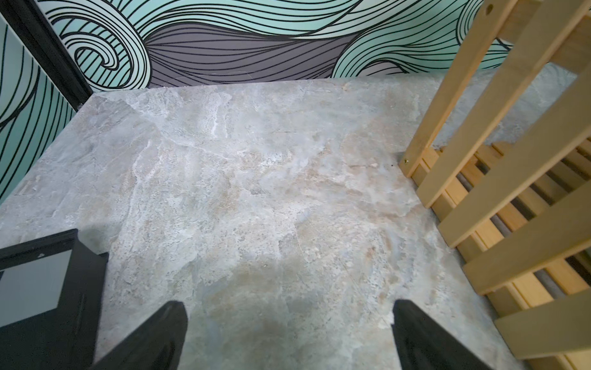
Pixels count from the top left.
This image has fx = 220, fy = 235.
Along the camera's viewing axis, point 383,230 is 19.9 centimetres out.
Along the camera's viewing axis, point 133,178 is 22.7 centimetres out.
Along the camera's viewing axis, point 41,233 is 18.2 centimetres out.
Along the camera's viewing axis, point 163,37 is 33.1 centimetres out.
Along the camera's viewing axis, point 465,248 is 17.6 centimetres out.
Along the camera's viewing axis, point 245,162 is 24.7 centimetres out.
